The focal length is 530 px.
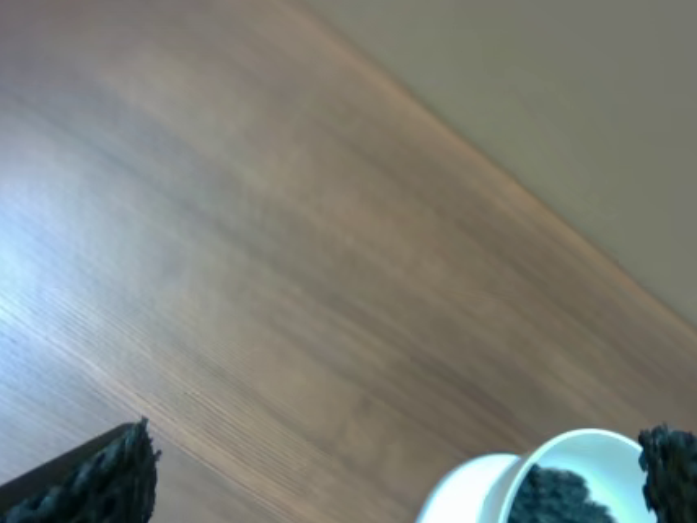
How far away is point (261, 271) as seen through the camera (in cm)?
41.2

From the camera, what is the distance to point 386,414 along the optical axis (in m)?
0.397

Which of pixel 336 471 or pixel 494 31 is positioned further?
pixel 494 31

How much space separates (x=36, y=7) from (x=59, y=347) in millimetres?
274

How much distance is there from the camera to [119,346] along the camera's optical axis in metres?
0.361

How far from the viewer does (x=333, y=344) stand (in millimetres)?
406

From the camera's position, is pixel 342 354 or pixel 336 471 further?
pixel 342 354

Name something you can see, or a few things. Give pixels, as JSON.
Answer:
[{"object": "bowl", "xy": [492, 501]}]

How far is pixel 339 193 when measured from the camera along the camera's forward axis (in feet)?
1.519

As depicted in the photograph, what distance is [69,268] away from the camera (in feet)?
1.219

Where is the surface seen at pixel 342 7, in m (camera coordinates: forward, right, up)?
(0.512, -0.004, 0.243)

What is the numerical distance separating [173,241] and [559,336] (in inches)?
13.52

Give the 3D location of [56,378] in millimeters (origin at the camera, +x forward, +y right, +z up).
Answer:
(343, -177, -72)

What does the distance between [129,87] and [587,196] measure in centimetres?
41.9

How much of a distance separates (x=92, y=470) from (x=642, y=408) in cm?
52.0

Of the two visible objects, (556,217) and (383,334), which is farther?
(556,217)

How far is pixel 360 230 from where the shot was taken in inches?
17.92

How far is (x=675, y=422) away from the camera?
0.482 m
